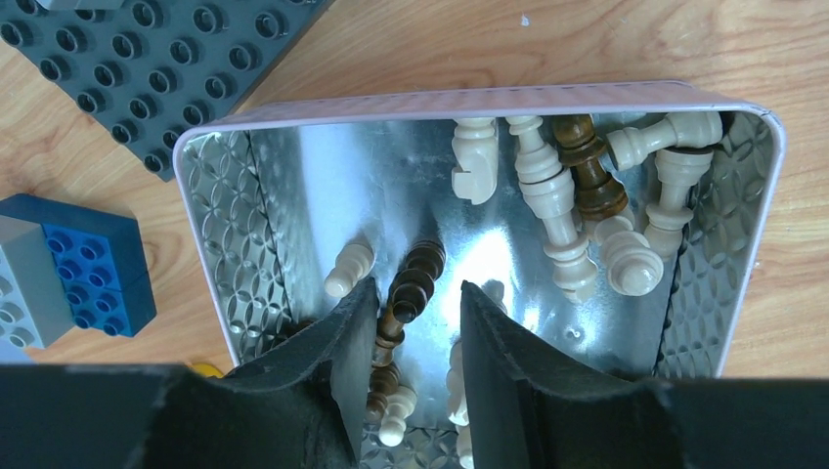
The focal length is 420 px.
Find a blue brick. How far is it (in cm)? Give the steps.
Position in the image: (93, 238)
Edge pixels: (63, 280), (80, 207)
Span in the image = √((80 - 63)² + (280 - 207)²) = 75 px
Physical span ≈ 3.7 cm
Distance = focal length · physical span / span in the image = 420 · 3.7 / 75 = 20.7 cm
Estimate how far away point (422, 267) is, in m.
0.169
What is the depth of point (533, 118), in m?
0.139
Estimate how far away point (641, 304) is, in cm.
17.7
